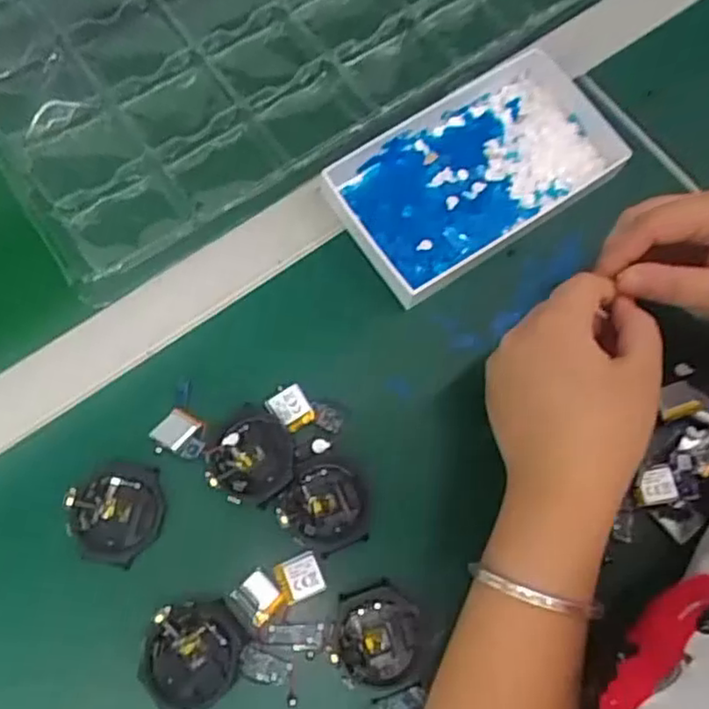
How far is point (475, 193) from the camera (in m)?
0.43
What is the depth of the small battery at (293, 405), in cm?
39.0
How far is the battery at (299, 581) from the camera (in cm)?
36.3
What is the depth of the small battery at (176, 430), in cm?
38.1
